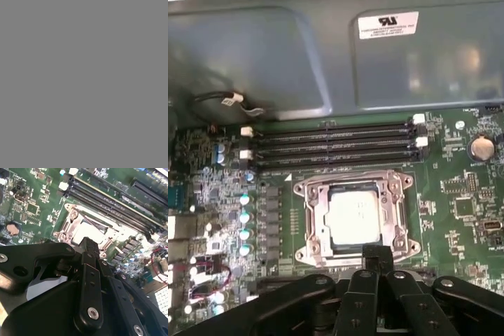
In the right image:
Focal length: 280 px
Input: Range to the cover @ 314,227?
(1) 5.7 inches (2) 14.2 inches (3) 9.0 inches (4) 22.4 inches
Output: 3
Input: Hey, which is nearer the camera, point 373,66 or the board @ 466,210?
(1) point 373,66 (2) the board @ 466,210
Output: 1
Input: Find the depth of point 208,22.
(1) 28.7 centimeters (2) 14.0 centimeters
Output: 2
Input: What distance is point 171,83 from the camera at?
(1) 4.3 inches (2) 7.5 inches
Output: 2
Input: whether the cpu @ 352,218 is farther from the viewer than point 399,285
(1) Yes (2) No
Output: 1
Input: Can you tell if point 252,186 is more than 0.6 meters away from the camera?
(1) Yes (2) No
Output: 2
